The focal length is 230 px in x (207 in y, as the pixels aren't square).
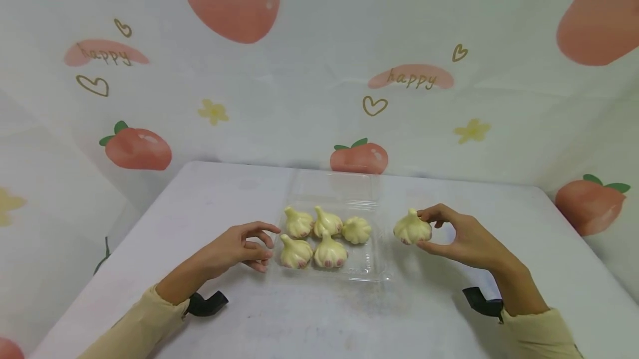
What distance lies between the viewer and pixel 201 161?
68.3 centimetres

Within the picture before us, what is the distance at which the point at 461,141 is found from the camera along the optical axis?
548 mm

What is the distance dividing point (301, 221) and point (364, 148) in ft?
0.899

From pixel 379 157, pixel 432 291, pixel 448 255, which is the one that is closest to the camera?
pixel 448 255

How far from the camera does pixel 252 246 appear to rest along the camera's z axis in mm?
425

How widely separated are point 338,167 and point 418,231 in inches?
12.24

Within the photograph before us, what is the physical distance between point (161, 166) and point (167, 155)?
0.153 ft

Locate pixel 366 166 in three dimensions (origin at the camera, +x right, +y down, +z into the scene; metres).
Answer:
(0.120, -0.040, 0.638)

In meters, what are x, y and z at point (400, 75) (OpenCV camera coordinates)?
(0.149, -0.222, 0.448)

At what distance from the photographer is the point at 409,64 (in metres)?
0.438

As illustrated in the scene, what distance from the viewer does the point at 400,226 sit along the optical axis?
410mm

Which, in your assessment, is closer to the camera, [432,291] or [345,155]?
[432,291]

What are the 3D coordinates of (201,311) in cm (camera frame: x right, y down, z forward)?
(-18.0, 21.7, 34.5)

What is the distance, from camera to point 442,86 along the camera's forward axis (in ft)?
1.492

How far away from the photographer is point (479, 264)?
0.349m

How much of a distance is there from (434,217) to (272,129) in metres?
0.415

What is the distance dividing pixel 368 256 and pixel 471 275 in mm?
200

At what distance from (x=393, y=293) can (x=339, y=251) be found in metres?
0.129

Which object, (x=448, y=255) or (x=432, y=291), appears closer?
(x=448, y=255)

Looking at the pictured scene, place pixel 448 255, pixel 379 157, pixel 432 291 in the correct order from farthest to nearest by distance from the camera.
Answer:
pixel 379 157 > pixel 432 291 > pixel 448 255

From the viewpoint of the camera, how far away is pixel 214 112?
0.544m

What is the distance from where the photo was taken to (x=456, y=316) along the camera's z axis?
39.9 cm

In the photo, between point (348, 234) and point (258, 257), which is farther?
point (348, 234)
